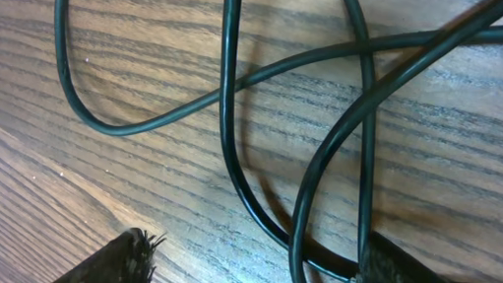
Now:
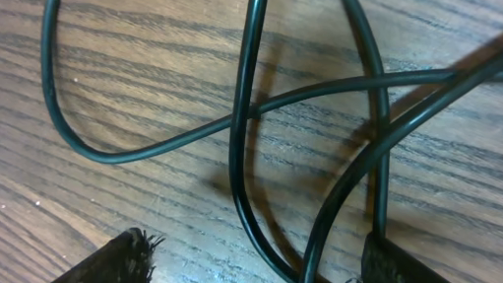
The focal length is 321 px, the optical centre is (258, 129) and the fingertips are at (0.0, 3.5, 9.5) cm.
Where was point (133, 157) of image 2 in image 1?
[137, 129]
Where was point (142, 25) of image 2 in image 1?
[142, 4]
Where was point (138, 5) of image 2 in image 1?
out of view
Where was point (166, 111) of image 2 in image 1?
[167, 86]
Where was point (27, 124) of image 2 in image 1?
[48, 103]
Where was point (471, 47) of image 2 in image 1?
[461, 8]
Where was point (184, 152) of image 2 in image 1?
[184, 124]
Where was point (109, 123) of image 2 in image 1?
[118, 99]
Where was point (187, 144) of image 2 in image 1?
[186, 116]
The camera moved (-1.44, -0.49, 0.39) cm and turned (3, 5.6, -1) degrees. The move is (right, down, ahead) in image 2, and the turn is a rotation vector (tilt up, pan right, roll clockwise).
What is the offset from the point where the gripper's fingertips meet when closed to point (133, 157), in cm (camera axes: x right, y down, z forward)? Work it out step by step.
In image 1: (137, 129)
Lens distortion: small
With the camera's turn undone = (137, 129) rotated by (-3, -5.6, 1) degrees = (99, 144)
Disparity in x = 99 - 133 = -34 px
Pixels from centre = 99 - 258 = -159 px
Depth = (focal length × move right - pixels from centre × move ahead) / disparity = (321 × (-1.44) - (-159) × 0.39) / (-34) = (-462.24 - (-62.01)) / (-34) = -400.23 / (-34) = 11.8 cm
Right of the camera = (x - centre x) × depth / focal length = (133 - 258) × 11.8 / 321 = -4.6 cm
Down from the camera = (y - centre y) × depth / focal length = (157 - 129) × 11.8 / 321 = 1.0 cm
Offset = (right, down, depth) - fingertips = (-4.6, 1.0, 11.8) - (0.0, 3.5, 9.5) = (-4.6, -2.5, 2.3) cm
Between the fingers? no
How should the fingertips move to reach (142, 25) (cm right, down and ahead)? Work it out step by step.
In image 1: (142, 4)
Lens distortion: small
With the camera's turn undone = (142, 4) rotated by (-3, -5.6, 1) degrees = (110, 16)
Disparity in x = 110 - 142 = -32 px
Pixels from centre = 110 - 258 = -148 px
Depth = (focal length × move right - pixels from centre × move ahead) / disparity = (321 × (-1.44) - (-148) × 0.39) / (-32) = (-462.24 - (-57.72)) / (-32) = -404.52 / (-32) = 12.6 cm
Right of the camera = (x - centre x) × depth / focal length = (142 - 258) × 12.6 / 321 = -4.6 cm
Down from the camera = (y - centre y) × depth / focal length = (25 - 129) × 12.6 / 321 = -4.1 cm
Offset = (right, down, depth) - fingertips = (-4.6, -4.1, 12.6) - (0.0, 3.5, 9.5) = (-4.6, -7.6, 3.1) cm
Between the fingers? no
